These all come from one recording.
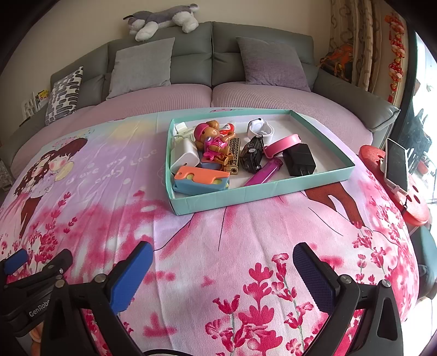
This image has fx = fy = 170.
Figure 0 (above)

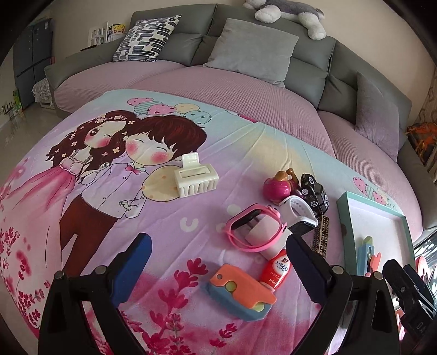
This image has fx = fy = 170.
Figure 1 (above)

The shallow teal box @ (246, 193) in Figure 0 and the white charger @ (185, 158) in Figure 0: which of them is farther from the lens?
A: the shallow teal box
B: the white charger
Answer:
B
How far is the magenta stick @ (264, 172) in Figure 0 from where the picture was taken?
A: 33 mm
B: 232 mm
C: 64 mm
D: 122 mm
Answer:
B
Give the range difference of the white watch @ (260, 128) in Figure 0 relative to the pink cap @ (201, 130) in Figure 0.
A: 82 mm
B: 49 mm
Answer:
A
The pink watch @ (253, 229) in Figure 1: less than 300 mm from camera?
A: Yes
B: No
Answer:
A
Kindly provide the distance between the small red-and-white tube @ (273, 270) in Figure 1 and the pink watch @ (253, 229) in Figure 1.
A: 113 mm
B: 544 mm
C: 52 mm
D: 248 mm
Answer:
C
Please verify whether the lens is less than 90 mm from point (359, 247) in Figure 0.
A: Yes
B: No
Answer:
B
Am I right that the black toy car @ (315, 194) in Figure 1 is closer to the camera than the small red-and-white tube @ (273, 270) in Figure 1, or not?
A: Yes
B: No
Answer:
B
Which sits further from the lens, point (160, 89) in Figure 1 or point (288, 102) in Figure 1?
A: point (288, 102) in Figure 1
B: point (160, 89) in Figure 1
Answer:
A
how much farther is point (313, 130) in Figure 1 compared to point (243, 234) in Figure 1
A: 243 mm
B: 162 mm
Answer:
A
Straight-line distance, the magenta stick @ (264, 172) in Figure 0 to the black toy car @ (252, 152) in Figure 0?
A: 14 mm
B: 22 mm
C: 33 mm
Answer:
C
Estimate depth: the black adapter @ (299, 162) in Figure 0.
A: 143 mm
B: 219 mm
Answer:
B
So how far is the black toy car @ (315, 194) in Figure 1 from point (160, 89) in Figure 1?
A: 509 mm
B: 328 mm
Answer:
A
